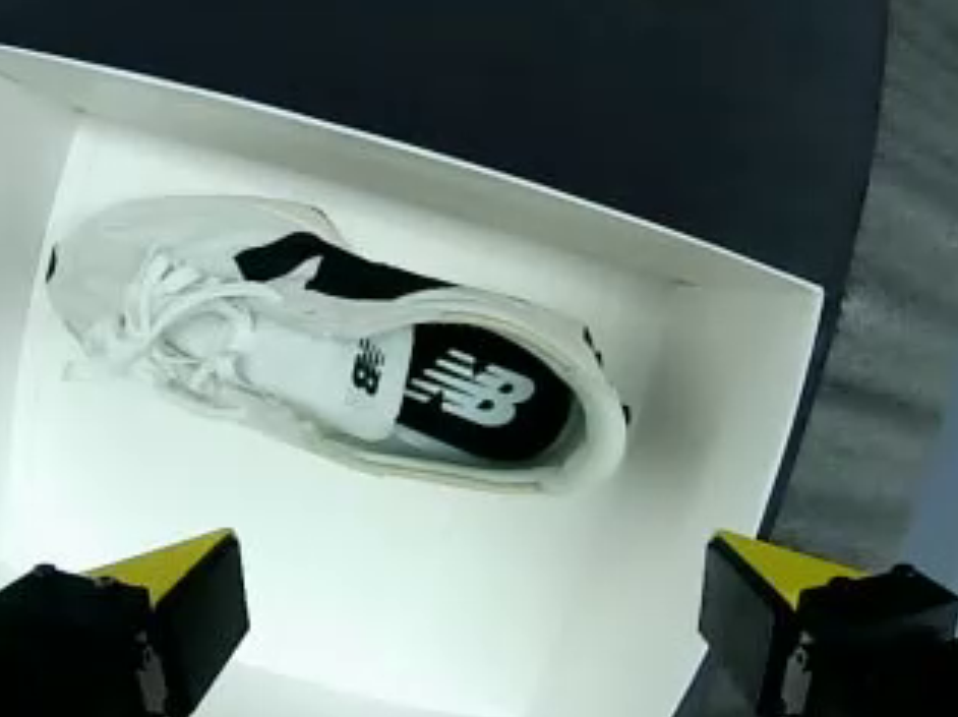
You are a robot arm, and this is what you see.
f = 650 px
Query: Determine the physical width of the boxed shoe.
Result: Roughly 8.6 cm.
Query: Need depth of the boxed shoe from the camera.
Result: 25.8 cm.
